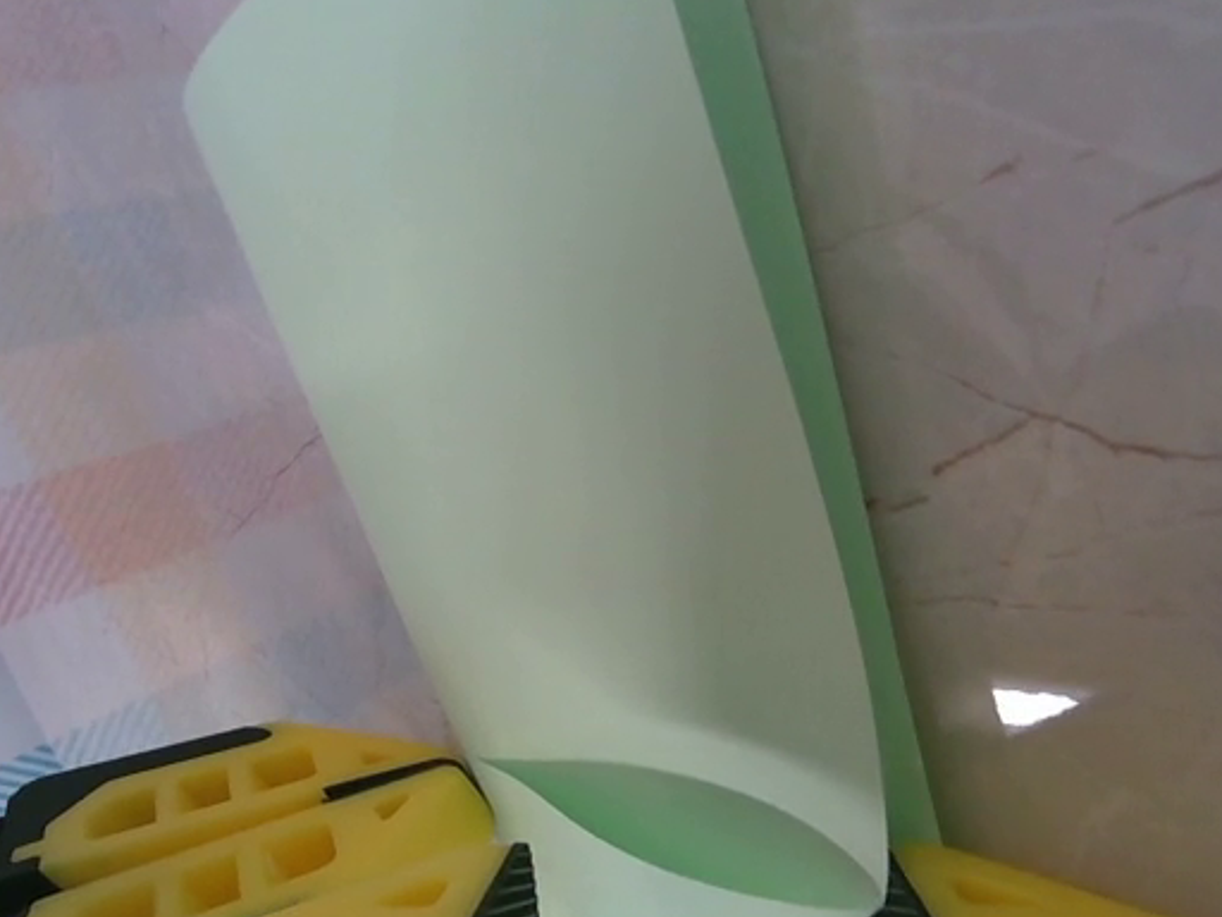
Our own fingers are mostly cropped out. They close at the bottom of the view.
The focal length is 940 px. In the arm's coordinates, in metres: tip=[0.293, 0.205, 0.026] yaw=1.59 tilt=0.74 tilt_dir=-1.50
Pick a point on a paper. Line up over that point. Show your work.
Paper: pixel (464, 161)
Where the gripper would land: (766, 828)
Error right in the picture: about -0.040 m
Error up in the picture: about 0.064 m
Picture right, in the arm's axes = (cos(yaw), sin(yaw)) = (cos(1.59), sin(1.59)) = (-0.019, 1.000)
Picture up, in the arm's axes = (-sin(yaw), cos(yaw)) = (-1.000, -0.019)
Move = error right * picture right + error up * picture up = -0.040 * (-0.019, 1.000) + 0.064 * (-1.000, -0.019) = (-0.063, -0.041) m
Target = tip + move = (0.293, 0.205) + (-0.063, -0.041) = (0.230, 0.164) m
Length of the move = sqrt((-0.063)^2 + (-0.041)^2) = 0.075 m
Lined up already (within 0.02 m)? 0.075 >= 0.02, so no
